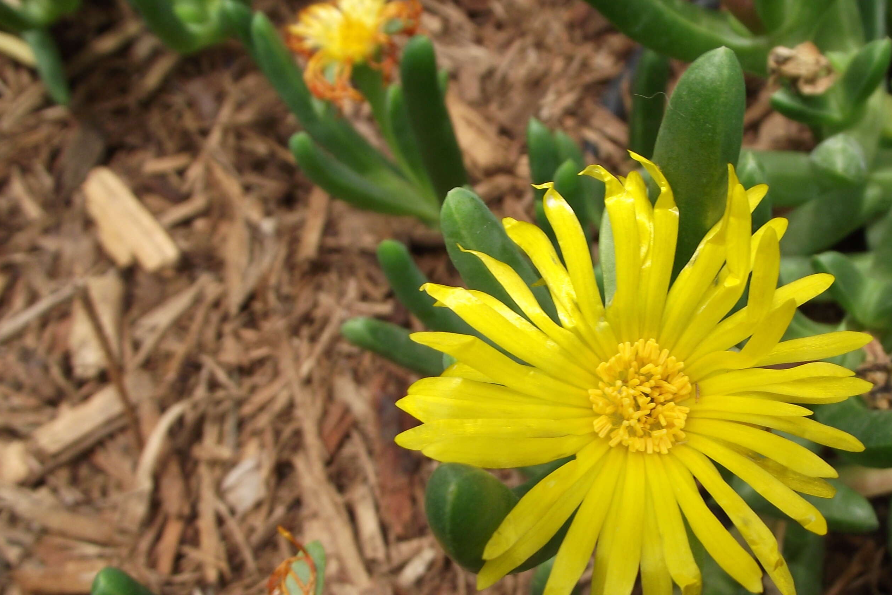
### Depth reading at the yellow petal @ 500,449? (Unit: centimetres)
11.0 cm

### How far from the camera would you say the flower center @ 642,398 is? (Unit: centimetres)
11.8 cm

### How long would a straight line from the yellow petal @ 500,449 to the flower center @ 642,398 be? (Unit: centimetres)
1.7 cm

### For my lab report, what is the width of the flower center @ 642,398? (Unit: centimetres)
1.0 cm

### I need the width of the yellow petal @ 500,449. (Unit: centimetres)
0.3 cm

